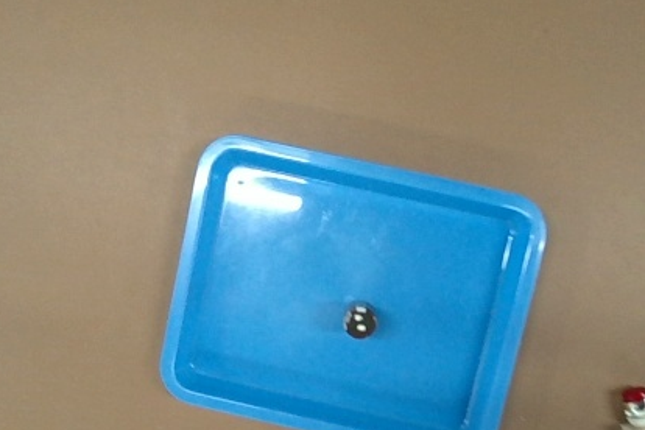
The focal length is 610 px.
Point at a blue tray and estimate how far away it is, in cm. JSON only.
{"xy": [301, 236], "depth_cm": 60.1}
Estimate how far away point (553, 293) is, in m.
0.60
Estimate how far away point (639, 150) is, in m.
0.58
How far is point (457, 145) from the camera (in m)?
0.59
